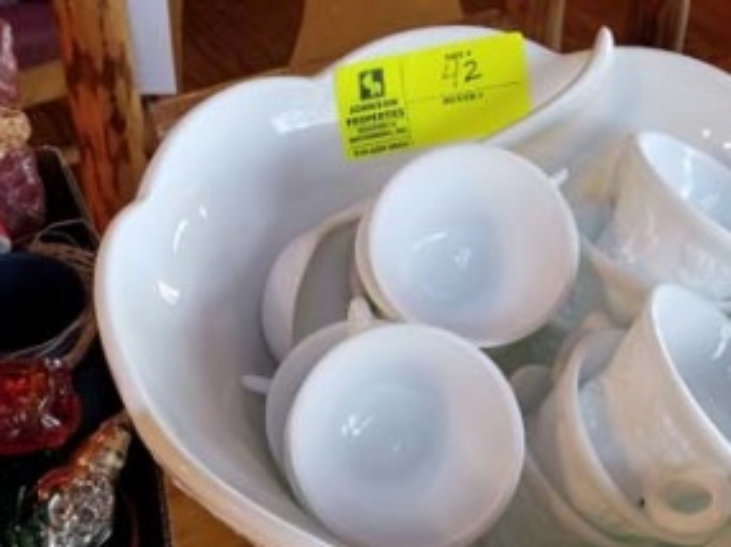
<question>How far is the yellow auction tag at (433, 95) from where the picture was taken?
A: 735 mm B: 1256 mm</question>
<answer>A</answer>
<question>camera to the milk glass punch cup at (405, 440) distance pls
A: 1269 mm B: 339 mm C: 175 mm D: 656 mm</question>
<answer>D</answer>
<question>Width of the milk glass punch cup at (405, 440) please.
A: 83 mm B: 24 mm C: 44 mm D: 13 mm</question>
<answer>A</answer>
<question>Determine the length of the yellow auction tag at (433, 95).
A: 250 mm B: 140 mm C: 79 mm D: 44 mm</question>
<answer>C</answer>
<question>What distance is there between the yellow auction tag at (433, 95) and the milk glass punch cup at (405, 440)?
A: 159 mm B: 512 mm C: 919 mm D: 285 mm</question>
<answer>A</answer>
